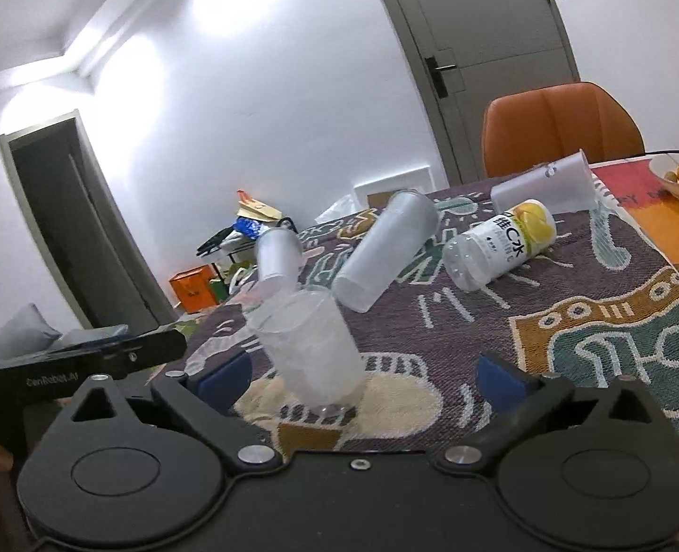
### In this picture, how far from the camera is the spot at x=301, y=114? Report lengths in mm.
Maybe 1872 mm.

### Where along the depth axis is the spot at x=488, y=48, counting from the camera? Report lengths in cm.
Its depth is about 139.6 cm.

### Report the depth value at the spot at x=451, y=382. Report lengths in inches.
I'd estimate 10.6 in.

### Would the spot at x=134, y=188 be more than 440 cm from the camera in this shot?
no

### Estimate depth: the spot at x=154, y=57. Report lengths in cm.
That's 188.3 cm.

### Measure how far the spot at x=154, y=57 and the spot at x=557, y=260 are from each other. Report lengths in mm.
~2677 mm

